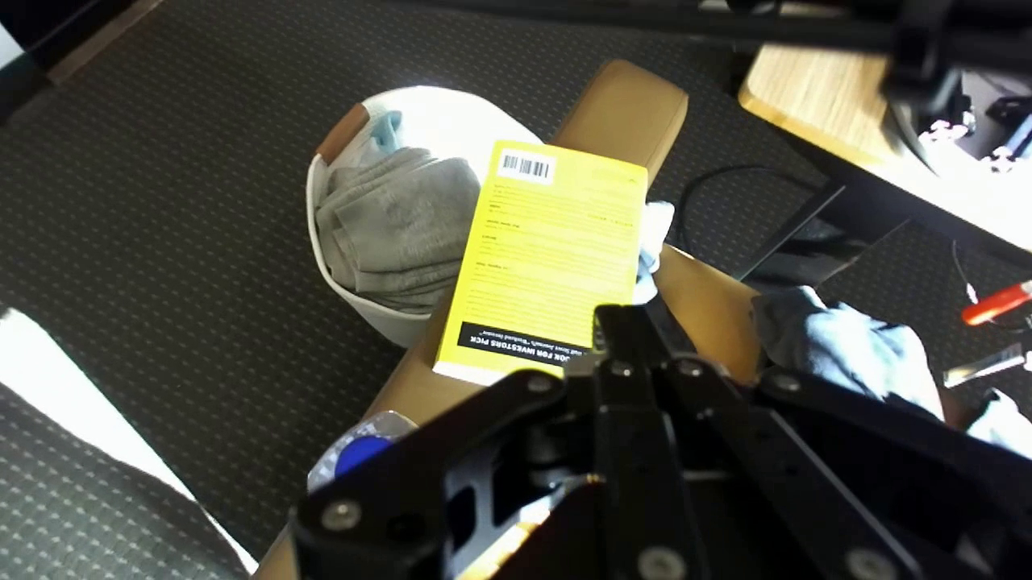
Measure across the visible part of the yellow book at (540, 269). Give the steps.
Real size ≈ 13.6 cm
Edges: (465, 250), (631, 293)
Apparent size = √((631 − 465)² + (293 − 250)²) = 171 px
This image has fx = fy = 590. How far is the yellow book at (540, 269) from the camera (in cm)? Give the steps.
Depth = focal length × real size / apparent size = 590 × 13.6 / 171 = 46.9 cm
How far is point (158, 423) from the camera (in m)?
1.061
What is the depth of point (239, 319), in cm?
115.0
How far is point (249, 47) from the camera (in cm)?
141.9
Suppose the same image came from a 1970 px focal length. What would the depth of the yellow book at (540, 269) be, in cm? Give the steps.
Depth = focal length × real size / apparent size = 1970 × 13.6 / 171 = 156.7 cm
